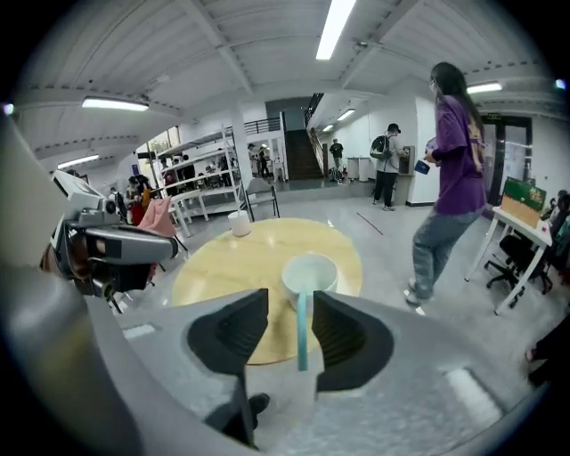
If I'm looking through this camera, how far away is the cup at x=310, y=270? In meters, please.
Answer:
0.27 m
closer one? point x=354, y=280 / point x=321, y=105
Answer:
point x=354, y=280
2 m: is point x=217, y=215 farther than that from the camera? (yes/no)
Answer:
yes
